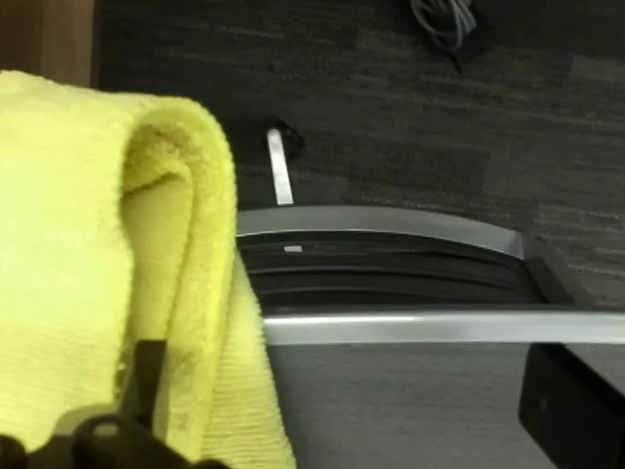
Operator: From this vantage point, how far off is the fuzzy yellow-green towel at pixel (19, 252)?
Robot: Approx. 15.7 centimeters.
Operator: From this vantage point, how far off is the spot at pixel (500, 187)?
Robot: Approx. 128.7 centimeters.
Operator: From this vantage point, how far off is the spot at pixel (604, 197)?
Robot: Approx. 130.6 centimeters.
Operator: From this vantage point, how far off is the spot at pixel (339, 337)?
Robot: Approx. 18.8 centimeters.
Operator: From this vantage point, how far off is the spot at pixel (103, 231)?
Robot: Approx. 15.3 centimeters.
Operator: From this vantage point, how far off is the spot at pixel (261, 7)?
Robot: Approx. 118.4 centimeters.
